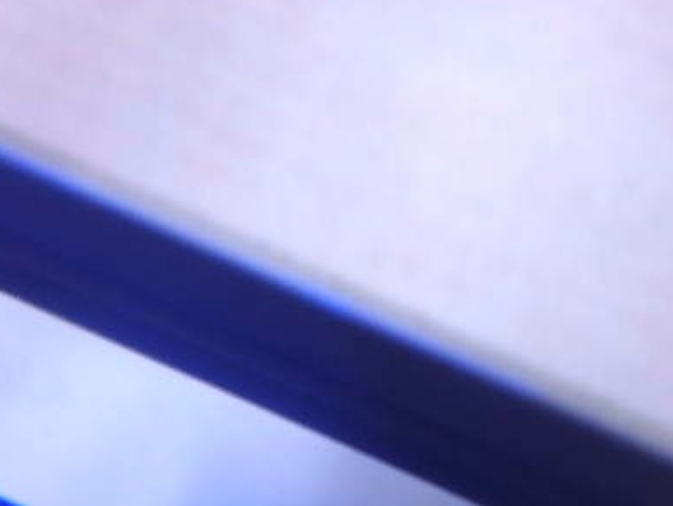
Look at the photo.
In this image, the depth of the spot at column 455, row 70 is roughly 0.061 m.
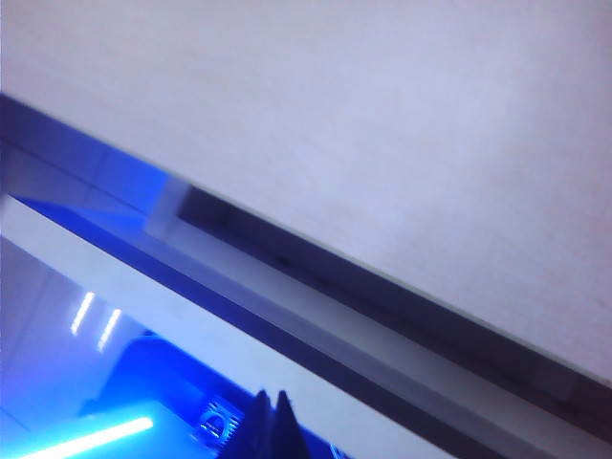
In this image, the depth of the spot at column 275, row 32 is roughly 0.170 m.
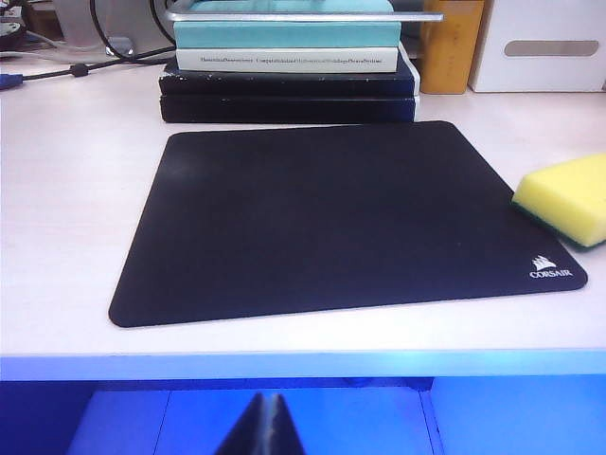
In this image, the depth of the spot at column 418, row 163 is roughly 0.420 m.
